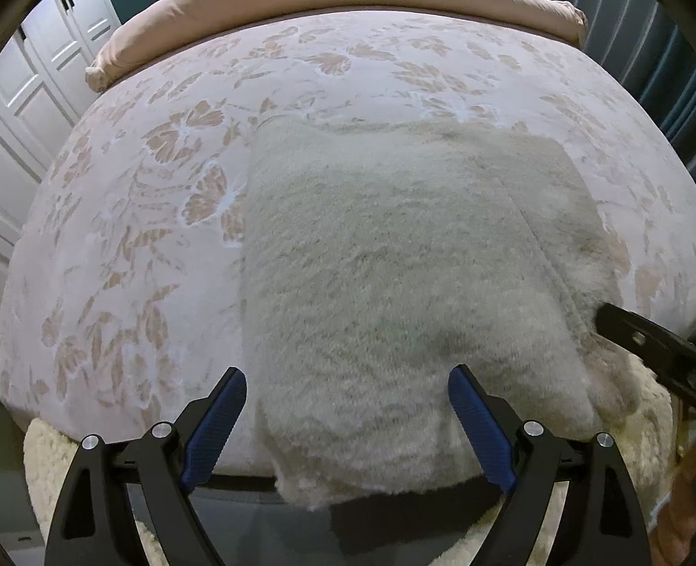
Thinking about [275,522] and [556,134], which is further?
[556,134]

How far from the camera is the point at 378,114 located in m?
0.260

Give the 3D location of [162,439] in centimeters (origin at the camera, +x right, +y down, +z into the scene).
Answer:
(-5.3, 4.4, 5.9)

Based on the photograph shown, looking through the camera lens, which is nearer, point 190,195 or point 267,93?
point 190,195

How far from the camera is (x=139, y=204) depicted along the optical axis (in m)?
0.242

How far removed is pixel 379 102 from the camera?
0.270 meters

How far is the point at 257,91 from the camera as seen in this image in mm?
301

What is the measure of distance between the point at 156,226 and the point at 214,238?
0.259 feet

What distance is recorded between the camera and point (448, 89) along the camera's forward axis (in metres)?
0.282

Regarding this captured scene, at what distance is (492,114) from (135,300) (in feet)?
1.391

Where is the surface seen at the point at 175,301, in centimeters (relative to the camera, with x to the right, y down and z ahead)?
(-13.8, 1.4, 19.6)

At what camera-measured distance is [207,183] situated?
241 mm

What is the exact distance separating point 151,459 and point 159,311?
0.178 m

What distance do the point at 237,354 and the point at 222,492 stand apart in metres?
0.109

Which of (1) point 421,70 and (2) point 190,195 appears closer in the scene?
(2) point 190,195

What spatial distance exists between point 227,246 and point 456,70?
393mm

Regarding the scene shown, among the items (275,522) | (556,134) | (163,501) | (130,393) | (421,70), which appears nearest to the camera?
(163,501)

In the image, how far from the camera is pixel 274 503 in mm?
150

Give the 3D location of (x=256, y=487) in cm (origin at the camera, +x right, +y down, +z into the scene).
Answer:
(-6.4, 14.1, 15.1)

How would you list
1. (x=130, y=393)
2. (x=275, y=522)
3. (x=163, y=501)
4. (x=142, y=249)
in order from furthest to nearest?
1. (x=142, y=249)
2. (x=130, y=393)
3. (x=275, y=522)
4. (x=163, y=501)

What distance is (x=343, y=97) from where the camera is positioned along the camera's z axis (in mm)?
277

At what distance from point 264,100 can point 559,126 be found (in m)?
0.392

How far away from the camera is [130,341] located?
18.4 centimetres
